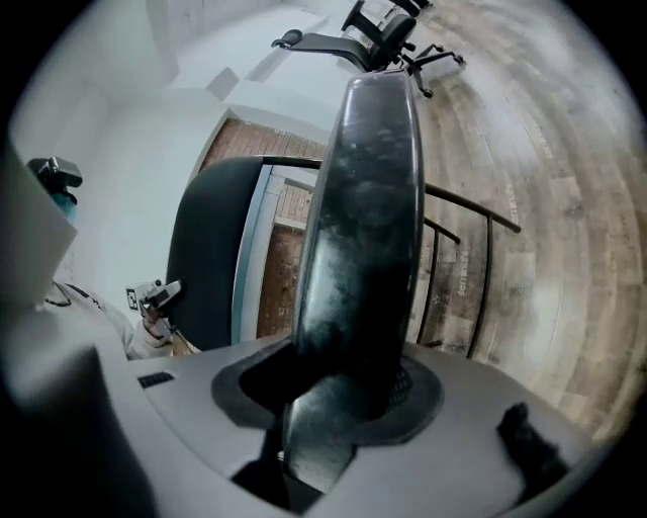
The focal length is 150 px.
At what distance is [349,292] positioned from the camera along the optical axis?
0.068m

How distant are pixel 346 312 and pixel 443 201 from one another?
851 mm

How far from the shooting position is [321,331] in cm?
6.9

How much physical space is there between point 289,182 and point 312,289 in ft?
1.762

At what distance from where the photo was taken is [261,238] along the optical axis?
0.462m

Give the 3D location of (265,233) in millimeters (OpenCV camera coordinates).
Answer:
(-193, -79, 469)

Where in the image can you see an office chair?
(386, 40)

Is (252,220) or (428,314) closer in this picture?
(252,220)

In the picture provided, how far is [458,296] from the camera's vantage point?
49.8 centimetres

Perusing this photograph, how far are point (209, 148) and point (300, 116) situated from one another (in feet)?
2.914

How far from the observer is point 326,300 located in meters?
0.069

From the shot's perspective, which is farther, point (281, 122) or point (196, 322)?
point (281, 122)

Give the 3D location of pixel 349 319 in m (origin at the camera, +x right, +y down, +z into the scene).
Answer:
(0.011, 0.028, 0.067)

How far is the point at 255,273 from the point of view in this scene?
1.485 feet

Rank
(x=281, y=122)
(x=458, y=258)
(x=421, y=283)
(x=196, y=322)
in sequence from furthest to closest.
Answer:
(x=281, y=122)
(x=421, y=283)
(x=458, y=258)
(x=196, y=322)

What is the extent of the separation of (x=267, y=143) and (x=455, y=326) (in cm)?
192.4

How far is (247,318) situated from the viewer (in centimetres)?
44.2

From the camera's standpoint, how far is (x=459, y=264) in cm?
52.1
